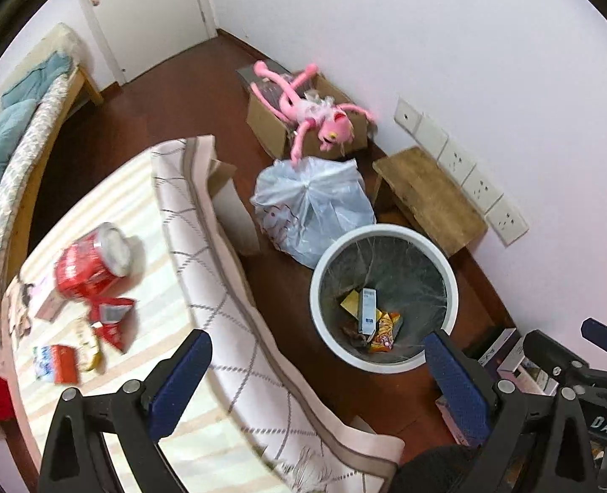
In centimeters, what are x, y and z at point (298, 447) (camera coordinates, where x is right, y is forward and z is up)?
(-0.7, 18.4, -18.3)

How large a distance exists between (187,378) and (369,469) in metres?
0.252

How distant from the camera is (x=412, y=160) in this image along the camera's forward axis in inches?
22.55

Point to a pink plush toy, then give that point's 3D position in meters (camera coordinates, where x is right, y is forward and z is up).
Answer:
(315, 117), at (0.029, 0.633, 0.345)

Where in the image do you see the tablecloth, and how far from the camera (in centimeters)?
(168, 265), 25.2 centimeters

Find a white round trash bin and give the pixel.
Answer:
[324,265]

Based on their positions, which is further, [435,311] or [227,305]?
[435,311]

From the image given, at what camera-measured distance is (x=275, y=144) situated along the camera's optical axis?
733 mm

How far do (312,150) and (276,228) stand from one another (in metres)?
0.233

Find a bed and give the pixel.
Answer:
(16,138)

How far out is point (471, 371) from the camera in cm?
6.5

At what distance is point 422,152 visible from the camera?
0.582 meters

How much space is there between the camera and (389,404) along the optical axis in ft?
1.766

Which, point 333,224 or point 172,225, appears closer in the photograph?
point 172,225

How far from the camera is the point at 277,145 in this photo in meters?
0.727

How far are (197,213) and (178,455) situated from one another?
0.305m

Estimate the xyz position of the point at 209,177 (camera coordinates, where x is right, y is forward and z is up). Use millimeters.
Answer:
(-178, 454, 130)

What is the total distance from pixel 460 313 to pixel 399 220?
0.330 m

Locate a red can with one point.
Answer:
(92,261)

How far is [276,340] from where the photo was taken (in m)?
0.629

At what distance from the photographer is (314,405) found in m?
0.264

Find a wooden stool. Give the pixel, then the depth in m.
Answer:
(429,198), 0.526 m

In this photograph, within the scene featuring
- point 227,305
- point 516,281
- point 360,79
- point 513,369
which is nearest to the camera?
point 227,305
